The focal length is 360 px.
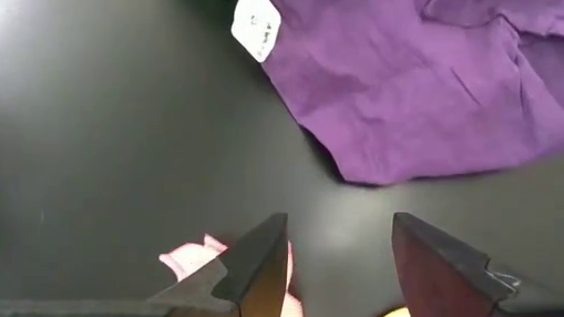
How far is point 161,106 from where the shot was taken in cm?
29.1

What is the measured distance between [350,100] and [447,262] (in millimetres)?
199

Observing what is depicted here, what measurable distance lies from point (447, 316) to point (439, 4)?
214 millimetres

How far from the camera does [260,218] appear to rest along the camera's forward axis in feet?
0.90

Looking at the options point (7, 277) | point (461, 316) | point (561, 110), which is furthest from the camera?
point (7, 277)

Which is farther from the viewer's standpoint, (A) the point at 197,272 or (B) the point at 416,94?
(B) the point at 416,94

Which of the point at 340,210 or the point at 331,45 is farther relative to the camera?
the point at 340,210

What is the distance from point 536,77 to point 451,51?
5.8 centimetres

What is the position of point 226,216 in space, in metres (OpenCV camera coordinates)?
(-0.041, 0.044, 0.275)

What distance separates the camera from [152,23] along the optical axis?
306mm

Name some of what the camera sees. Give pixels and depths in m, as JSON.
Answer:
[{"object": "purple towel", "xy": [438, 61], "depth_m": 0.230}]

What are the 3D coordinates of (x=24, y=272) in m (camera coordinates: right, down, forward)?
(-0.184, 0.082, 0.268)

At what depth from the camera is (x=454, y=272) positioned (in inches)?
2.59

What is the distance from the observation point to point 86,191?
27.9 cm

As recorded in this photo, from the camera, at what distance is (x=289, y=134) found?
28.7cm

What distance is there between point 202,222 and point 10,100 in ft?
0.58

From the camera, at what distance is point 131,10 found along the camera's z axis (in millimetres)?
308

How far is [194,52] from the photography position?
0.986ft
